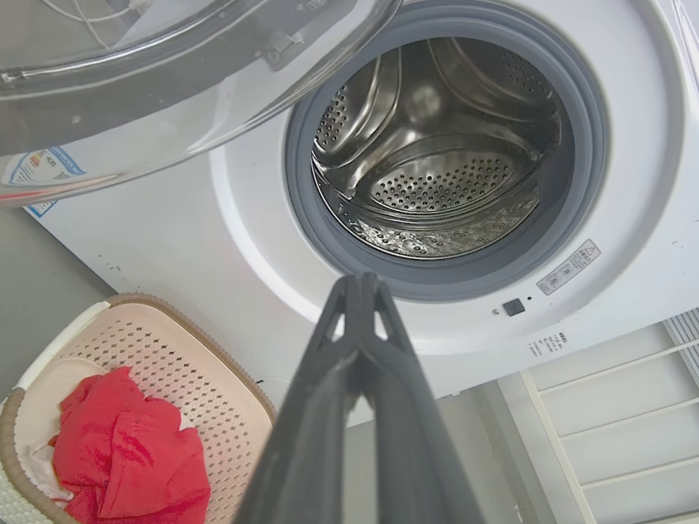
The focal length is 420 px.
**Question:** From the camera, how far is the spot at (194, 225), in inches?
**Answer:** 20.3 in.

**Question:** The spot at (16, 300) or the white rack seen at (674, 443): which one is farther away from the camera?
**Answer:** The white rack seen at (674, 443).

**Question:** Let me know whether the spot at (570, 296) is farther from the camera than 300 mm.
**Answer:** Yep.

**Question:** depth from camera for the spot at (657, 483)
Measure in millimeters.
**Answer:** 1662 mm.

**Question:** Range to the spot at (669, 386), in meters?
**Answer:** 1.673 m.

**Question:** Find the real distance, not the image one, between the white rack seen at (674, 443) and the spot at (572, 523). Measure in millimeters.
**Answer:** 593 mm.

